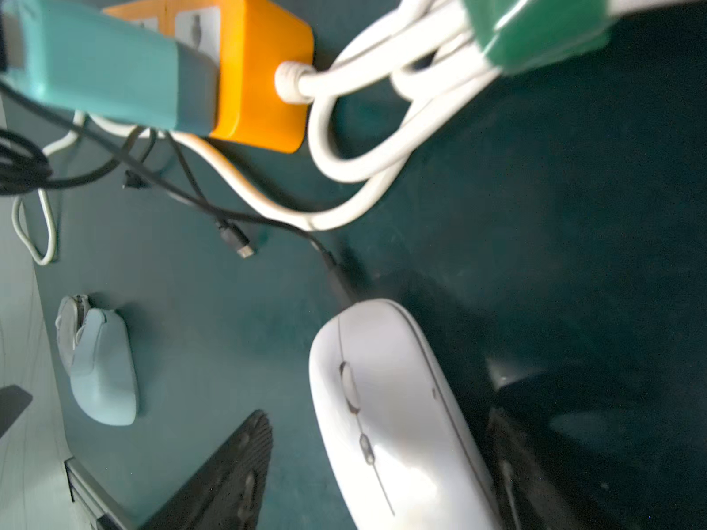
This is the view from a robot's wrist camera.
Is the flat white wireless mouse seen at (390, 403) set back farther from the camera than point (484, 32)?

yes

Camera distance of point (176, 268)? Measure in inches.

It's 9.2 in away.

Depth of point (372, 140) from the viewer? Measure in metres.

Approximately 0.118 m.

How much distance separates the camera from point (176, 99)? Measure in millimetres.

Roughly 105 mm.

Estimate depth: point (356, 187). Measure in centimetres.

The depth is 12.5 cm.

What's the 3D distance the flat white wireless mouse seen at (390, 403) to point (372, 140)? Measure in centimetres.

They're about 9.0 cm apart.

